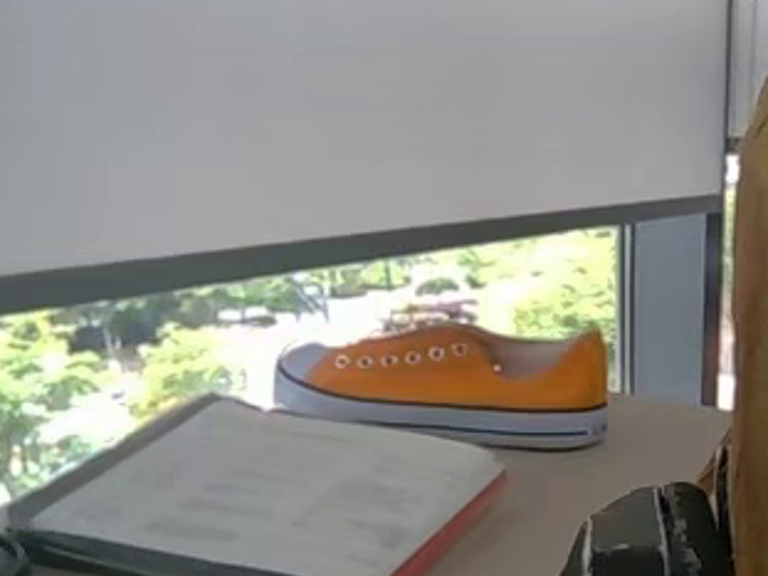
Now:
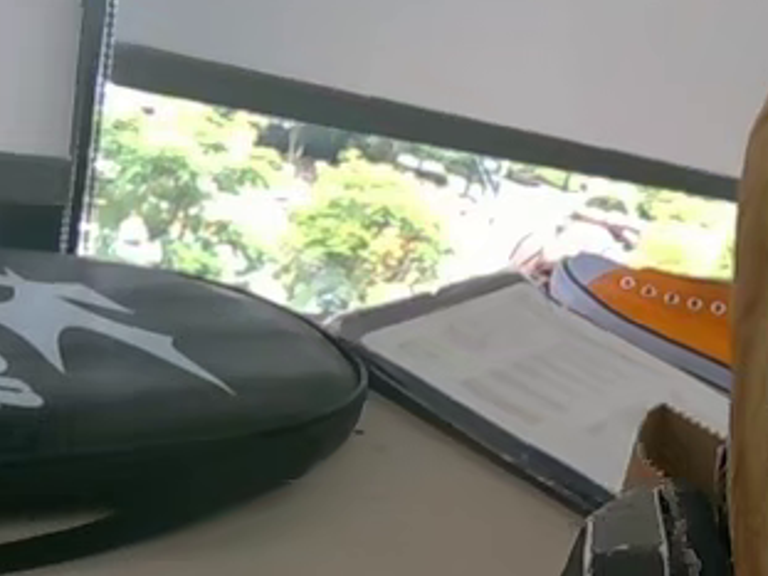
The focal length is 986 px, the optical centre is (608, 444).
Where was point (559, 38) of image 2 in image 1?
[206, 151]
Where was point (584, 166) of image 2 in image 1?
[288, 264]
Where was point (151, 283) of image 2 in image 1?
out of view
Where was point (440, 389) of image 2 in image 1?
[126, 542]
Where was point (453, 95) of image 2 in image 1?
[113, 242]
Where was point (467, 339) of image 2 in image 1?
[155, 480]
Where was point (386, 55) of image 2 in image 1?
[19, 227]
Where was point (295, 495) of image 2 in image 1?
out of view
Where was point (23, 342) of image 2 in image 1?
out of view
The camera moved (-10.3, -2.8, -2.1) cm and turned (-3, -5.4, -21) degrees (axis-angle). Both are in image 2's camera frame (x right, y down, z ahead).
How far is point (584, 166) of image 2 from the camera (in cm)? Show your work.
In image 1: (288, 264)
Lens distortion: small
Corrected for the turn = (288, 264) rotated by (3, 5.4, 21) degrees = (476, 130)
Parallax in x = 476 - 584 = -108 px
Pixels from centre = 476 - 608 = -132 px
Depth = (focal length × move right - pixels from centre × move ahead) / parallax = (986 × (-10.3) - (-132) × (-2.1)) / (-108) = (-10155.8 - 277.2) / (-108) = -10433 / (-108) = 96.6 cm
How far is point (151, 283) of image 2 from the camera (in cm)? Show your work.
In image 1: out of view, so can't triangulate
Depth by eye ≈ 51.9 cm
